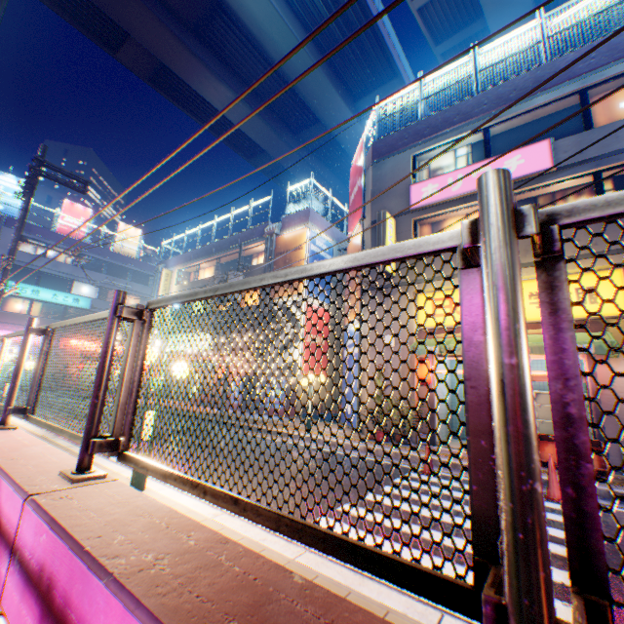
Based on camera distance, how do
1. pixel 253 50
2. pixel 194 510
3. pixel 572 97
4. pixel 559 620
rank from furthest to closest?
pixel 253 50, pixel 572 97, pixel 194 510, pixel 559 620

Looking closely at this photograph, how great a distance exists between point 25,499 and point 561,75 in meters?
15.7

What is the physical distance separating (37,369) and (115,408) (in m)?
2.47

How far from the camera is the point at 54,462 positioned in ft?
7.80

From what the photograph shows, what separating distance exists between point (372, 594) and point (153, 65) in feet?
111

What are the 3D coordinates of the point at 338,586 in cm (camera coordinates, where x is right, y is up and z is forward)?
(24, -241, 274)

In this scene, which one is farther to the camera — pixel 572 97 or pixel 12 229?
pixel 12 229

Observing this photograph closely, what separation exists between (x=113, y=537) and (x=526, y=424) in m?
1.64

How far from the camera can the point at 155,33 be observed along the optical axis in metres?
21.1

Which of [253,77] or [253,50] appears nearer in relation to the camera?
[253,50]

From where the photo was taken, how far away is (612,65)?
31.1 feet

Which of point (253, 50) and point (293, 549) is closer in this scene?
point (293, 549)

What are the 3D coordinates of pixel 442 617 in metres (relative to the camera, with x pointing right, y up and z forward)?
(1.01, -2.38, 2.43)

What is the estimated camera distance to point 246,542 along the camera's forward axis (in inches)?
134

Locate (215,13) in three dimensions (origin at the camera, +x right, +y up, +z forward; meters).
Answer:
(-6.51, 20.26, 21.16)

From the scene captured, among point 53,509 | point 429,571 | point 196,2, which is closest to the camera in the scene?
point 429,571

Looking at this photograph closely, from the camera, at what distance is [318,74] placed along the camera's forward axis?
23250 millimetres

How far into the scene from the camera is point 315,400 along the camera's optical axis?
18500 mm

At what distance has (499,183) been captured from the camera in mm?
861

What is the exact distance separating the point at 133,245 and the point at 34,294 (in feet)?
41.6

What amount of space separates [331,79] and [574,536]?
98.4 ft

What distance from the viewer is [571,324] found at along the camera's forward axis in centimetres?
86

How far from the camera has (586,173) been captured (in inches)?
369
